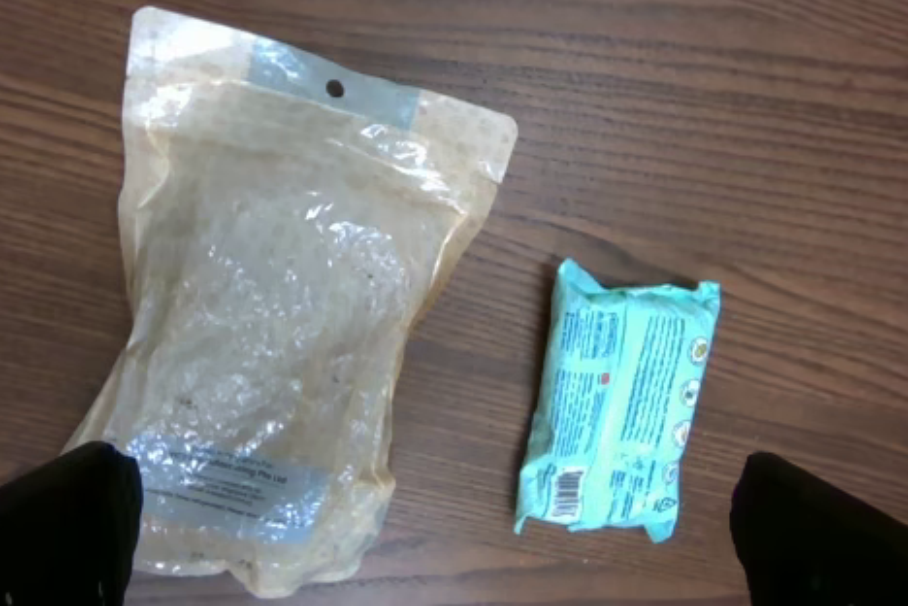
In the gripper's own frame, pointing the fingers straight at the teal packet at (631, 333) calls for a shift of 8.9 cm to the right and 7.8 cm down.
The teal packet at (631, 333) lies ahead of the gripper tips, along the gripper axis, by 16.2 cm.
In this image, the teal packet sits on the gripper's right.
